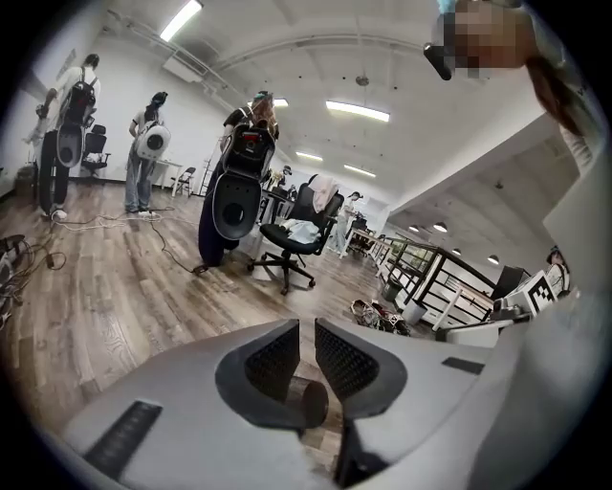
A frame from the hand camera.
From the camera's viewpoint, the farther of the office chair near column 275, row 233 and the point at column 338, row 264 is the point at column 338, row 264.
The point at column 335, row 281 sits 1.9 meters from the camera.
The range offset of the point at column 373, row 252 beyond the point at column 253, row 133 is 4.3 meters.
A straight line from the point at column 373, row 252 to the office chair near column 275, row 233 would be 4.8 meters long.
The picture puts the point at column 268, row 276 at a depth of 1.4 meters.
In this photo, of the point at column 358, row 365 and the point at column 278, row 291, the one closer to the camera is the point at column 358, row 365.
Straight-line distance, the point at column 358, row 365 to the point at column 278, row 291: 1.2 meters.
